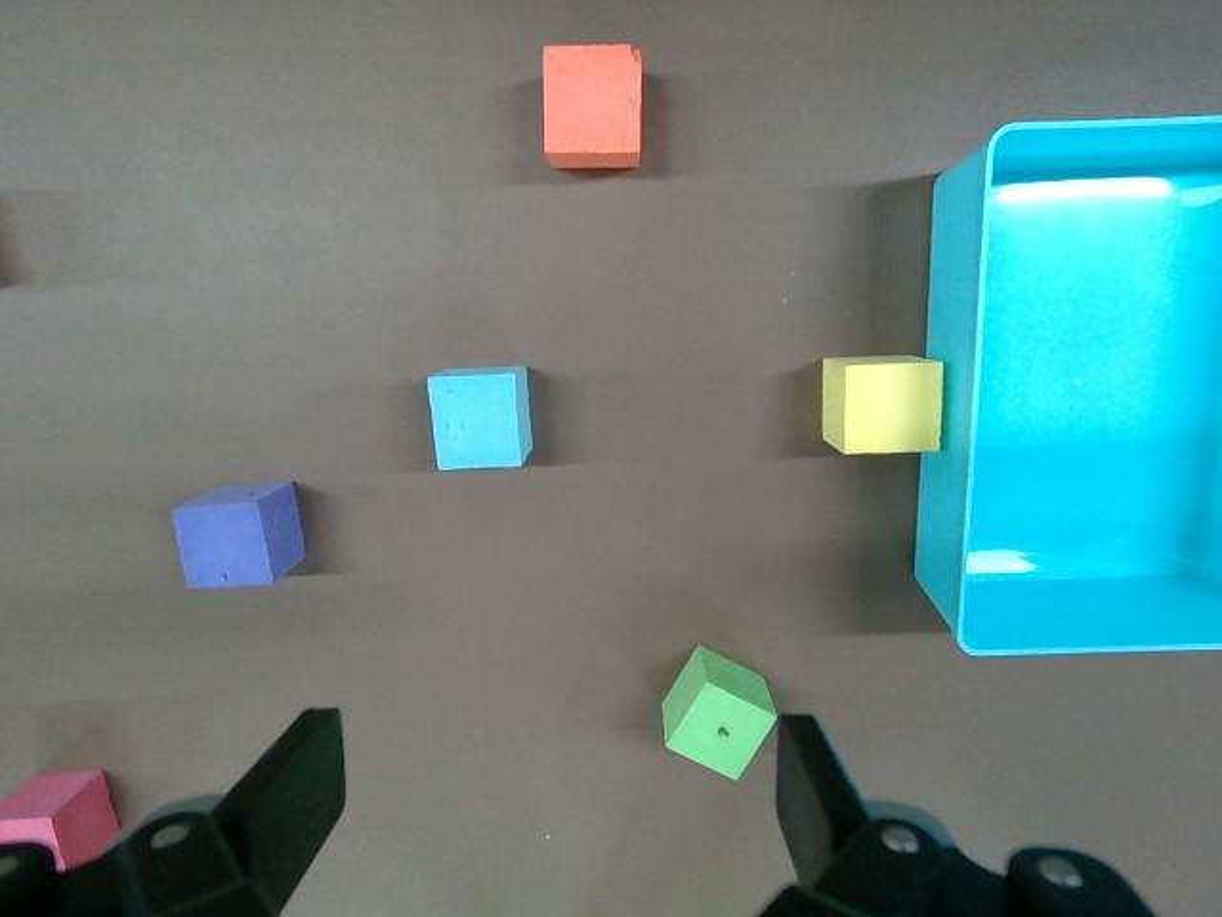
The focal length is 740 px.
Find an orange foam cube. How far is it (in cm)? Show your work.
Location: (592, 81)
Edges: (545, 108), (641, 105)
Size in pixels = √((641 - 545)² + (108 - 105)²) = 96 px
True size ≈ 5.8 cm
Depth = focal length · true size / size in pixels = 740 · 5.8 / 96 = 44.7 cm
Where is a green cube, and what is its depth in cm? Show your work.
Location: (718, 715)
Edges: (671, 690), (765, 737)
Size in pixels = √((765 - 671)² + (737 - 690)²) = 105 px
True size ≈ 7.8 cm
Depth = focal length · true size / size in pixels = 740 · 7.8 / 105 = 55.0 cm
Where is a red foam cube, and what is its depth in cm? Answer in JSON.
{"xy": [62, 812], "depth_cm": 56.2}
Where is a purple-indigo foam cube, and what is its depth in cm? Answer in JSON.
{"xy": [239, 533], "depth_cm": 50.2}
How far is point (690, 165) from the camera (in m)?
0.505
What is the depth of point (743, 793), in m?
0.608
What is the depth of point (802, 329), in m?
0.528
